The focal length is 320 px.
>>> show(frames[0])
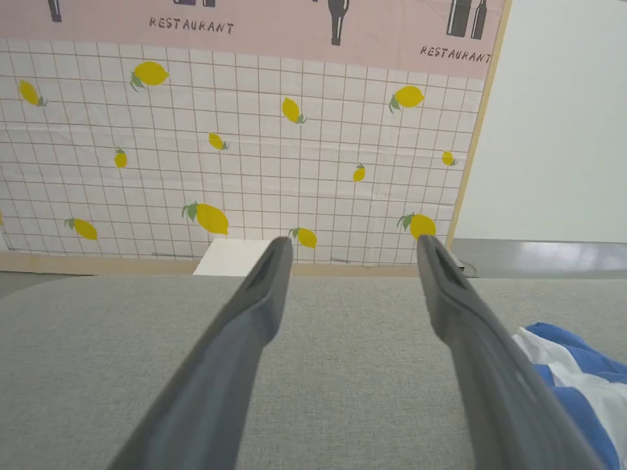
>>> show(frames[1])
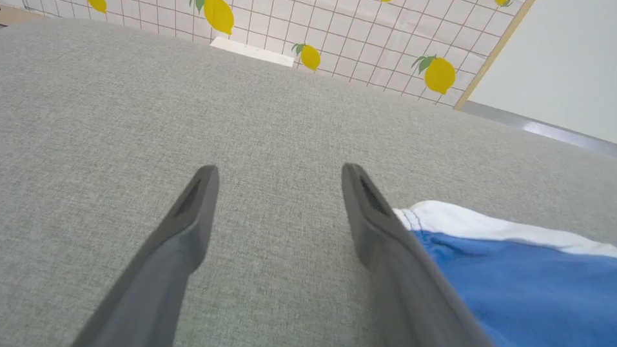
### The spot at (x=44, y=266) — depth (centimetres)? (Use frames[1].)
13.3cm

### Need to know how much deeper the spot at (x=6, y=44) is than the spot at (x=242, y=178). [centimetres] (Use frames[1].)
4.9cm

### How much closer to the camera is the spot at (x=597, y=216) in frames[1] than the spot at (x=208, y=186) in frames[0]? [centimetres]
56.5cm

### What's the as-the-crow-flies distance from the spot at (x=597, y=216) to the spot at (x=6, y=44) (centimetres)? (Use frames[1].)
54.9cm

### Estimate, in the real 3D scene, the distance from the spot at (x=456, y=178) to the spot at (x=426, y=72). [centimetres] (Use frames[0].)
28.8cm

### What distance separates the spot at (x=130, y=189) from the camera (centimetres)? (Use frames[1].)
17.2cm

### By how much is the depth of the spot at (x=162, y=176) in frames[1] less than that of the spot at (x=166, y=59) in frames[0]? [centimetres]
52.1cm

